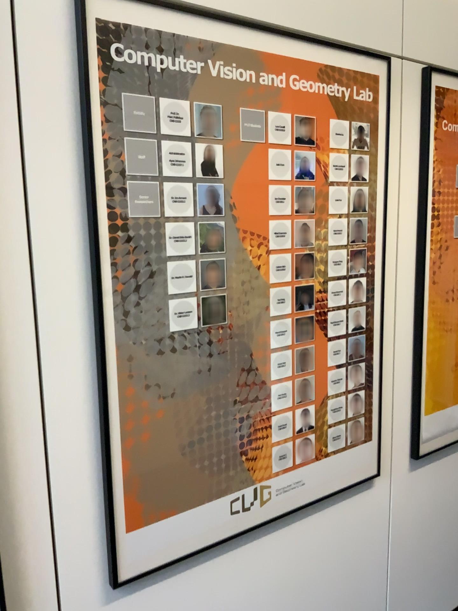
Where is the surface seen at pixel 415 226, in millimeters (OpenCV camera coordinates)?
(611, -235, 1669)

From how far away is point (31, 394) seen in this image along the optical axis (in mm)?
1042

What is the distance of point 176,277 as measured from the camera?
118cm

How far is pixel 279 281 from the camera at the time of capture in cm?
134

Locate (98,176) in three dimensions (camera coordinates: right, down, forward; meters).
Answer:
(-0.27, -0.25, 1.05)

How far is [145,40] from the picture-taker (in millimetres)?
1075

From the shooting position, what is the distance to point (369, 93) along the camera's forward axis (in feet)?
4.84

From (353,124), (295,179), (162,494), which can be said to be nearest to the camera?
(162,494)

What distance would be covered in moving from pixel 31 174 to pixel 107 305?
0.99 feet

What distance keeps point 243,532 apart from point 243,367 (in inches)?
18.4

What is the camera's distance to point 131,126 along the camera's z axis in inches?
42.6

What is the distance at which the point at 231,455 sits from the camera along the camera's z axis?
1329 millimetres

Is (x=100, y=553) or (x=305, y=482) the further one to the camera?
(x=305, y=482)

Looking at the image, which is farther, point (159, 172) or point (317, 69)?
point (317, 69)

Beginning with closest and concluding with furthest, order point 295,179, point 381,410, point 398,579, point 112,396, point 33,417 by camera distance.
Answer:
point 33,417 → point 112,396 → point 295,179 → point 381,410 → point 398,579

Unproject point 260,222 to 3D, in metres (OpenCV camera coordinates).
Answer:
(0.08, -0.19, 1.29)

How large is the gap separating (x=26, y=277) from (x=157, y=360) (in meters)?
0.34

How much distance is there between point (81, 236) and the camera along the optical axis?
42.0 inches

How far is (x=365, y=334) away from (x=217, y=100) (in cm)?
82

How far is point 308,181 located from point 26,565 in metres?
1.12

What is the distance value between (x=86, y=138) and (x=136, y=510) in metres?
0.83

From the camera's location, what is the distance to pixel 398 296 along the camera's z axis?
165 centimetres
